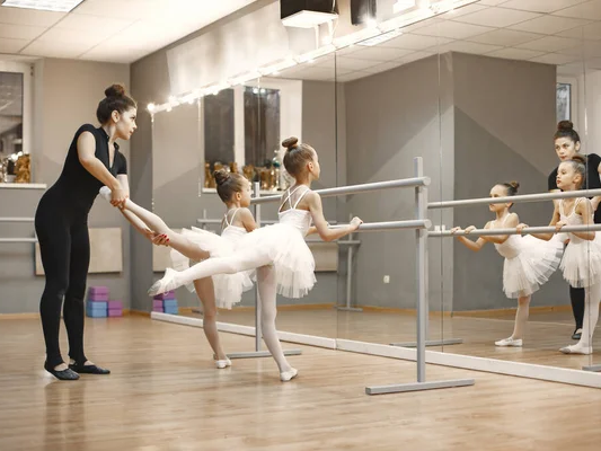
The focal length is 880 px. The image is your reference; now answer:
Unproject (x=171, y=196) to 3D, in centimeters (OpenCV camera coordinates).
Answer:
(-113, -25, 773)

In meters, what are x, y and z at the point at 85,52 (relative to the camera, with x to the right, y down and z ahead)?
(-2.03, -1.63, 8.34)

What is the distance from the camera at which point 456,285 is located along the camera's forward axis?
449cm

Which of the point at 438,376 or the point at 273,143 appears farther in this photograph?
the point at 273,143

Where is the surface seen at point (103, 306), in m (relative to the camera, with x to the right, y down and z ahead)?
(-1.85, 0.76, 8.28)

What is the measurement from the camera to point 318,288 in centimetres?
541

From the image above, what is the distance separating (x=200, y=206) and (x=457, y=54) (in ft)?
11.1

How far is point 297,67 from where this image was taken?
19.3ft

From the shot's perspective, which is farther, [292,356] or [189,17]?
[189,17]

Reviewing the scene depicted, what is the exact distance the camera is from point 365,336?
5139 mm

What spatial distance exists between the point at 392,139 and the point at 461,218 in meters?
0.70

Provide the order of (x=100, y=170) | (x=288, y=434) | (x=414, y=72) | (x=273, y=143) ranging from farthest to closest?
(x=273, y=143) > (x=414, y=72) > (x=100, y=170) > (x=288, y=434)

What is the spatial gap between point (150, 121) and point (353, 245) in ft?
11.6

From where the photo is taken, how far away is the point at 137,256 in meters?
8.65

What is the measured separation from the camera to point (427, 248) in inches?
183

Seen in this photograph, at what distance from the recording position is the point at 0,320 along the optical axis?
7.94m

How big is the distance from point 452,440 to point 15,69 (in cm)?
711

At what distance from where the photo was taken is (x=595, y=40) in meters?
3.80

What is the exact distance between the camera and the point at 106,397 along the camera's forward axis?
11.6 feet

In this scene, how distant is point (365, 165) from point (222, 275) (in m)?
1.17

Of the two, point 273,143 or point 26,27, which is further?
point 26,27

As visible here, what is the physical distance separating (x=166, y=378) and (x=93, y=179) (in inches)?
38.7

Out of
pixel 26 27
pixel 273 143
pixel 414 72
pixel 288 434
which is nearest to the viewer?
pixel 288 434
